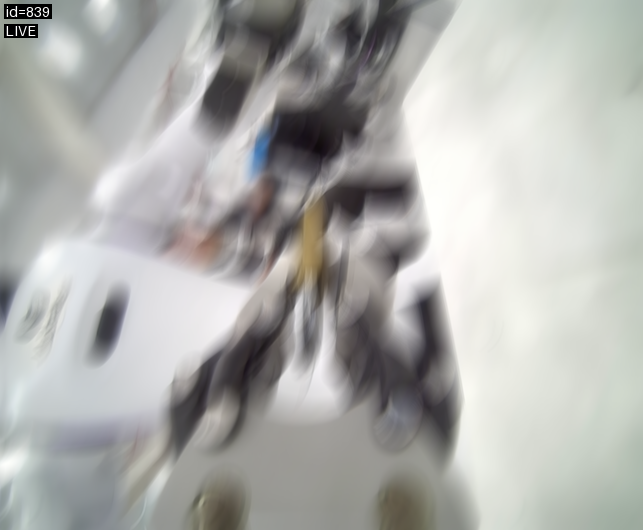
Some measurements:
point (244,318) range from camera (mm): 87
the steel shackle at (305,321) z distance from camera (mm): 88
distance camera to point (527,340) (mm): 204
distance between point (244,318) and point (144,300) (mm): 292
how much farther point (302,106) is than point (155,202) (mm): 914
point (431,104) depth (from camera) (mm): 366
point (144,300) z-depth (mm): 300
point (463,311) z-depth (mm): 275
